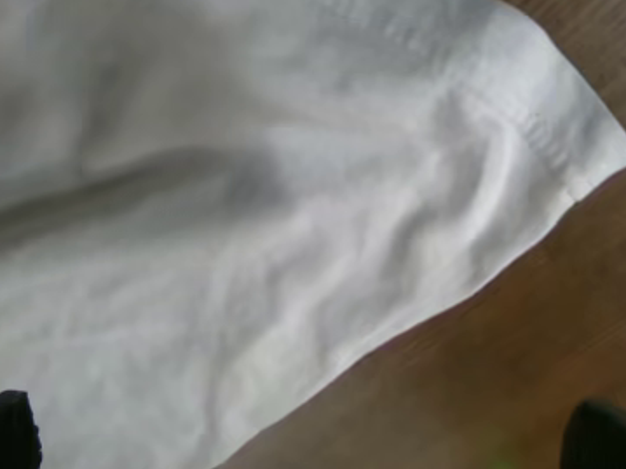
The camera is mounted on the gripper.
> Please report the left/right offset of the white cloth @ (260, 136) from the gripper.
Estimate: 1.1cm left.
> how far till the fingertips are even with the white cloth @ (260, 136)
7.9cm or so.
